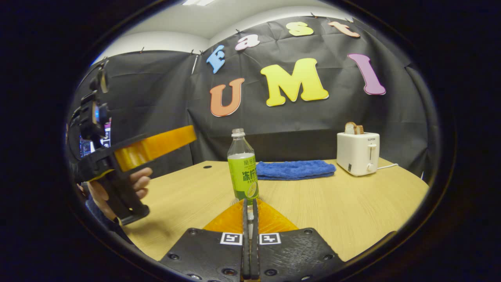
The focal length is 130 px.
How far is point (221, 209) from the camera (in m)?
0.256
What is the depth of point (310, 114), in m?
0.553
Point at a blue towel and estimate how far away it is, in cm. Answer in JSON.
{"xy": [301, 169], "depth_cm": 43.2}
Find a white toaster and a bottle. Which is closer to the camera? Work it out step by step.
White toaster: at (357, 145), depth ≈ 28.9 cm
Bottle: at (242, 182), depth ≈ 22.1 cm
Comparison: 22.1 < 28.9
Closer to the camera: bottle
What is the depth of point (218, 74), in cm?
86.1
